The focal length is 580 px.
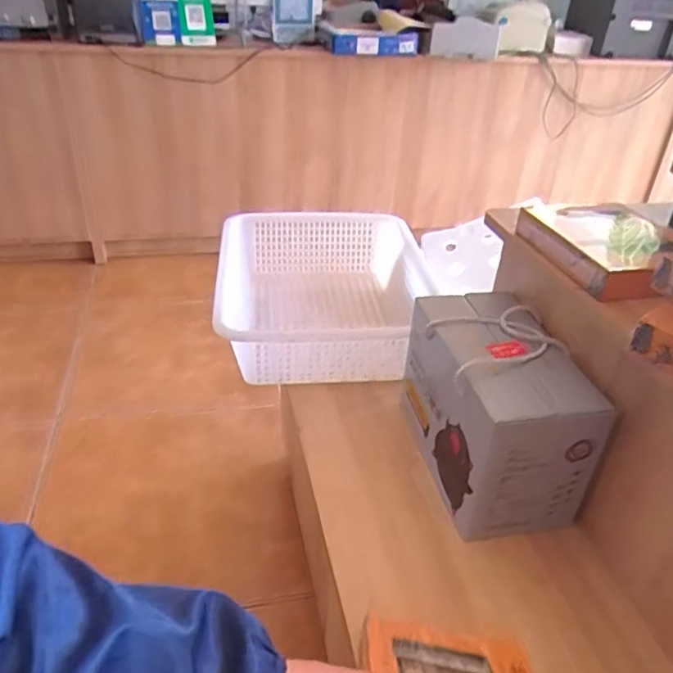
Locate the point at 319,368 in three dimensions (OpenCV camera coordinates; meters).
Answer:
(-0.027, 0.052, 0.938)

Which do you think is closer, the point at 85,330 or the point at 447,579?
the point at 447,579

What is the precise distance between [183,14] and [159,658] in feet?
6.56

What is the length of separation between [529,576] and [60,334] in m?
1.41

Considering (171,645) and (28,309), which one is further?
(28,309)

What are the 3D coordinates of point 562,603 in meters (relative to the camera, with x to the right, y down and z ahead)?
(0.252, 0.299, 0.654)

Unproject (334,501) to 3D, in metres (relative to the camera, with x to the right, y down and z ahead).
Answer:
(-0.003, 0.221, 0.784)

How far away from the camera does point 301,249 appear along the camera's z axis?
4.151ft

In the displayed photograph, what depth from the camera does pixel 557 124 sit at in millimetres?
2162

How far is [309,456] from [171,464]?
2.162 feet

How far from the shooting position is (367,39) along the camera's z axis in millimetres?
1786

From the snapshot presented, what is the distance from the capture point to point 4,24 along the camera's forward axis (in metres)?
1.77

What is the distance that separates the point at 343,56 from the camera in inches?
72.33

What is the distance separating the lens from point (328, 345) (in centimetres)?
89.2

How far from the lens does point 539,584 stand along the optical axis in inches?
26.33

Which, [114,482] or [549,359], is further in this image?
[114,482]

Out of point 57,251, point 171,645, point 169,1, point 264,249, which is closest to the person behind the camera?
point 171,645

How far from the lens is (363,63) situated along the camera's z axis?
72.60 inches

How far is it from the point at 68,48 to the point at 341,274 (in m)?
1.16

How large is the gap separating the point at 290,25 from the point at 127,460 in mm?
1461

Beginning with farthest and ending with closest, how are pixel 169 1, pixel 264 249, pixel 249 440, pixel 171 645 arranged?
1. pixel 169 1
2. pixel 249 440
3. pixel 264 249
4. pixel 171 645

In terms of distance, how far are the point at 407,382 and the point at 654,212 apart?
0.45 m

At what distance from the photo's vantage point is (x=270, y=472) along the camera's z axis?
134.2cm
